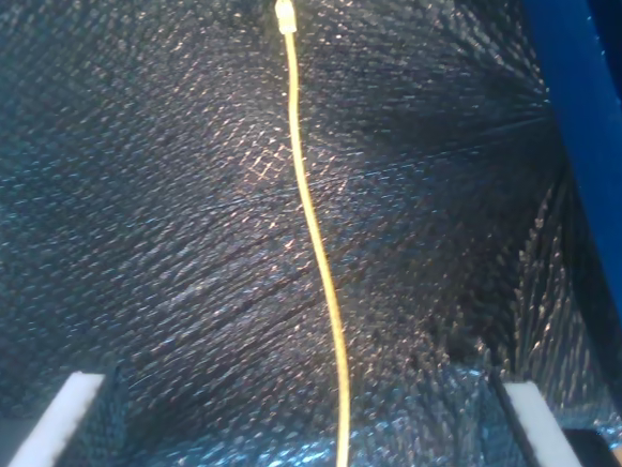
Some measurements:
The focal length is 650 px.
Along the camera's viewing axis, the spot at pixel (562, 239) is 45.5 cm out.
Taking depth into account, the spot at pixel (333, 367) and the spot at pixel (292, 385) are 2.8 cm apart.
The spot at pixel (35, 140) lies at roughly 46.3 cm from the camera.
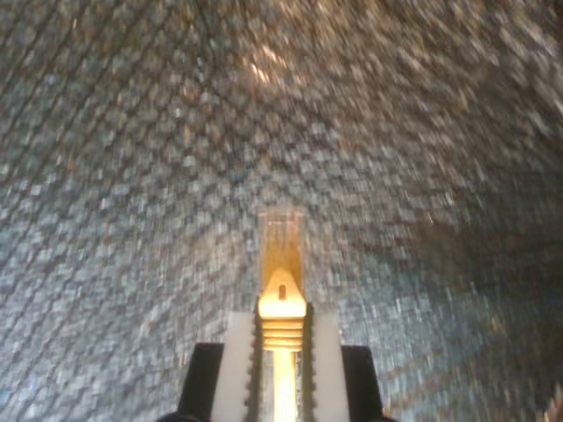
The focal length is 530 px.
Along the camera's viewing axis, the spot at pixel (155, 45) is 21.5 cm out.
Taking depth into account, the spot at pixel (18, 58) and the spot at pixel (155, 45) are 5.2 cm apart.
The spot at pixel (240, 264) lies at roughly 24.9 cm from the camera.
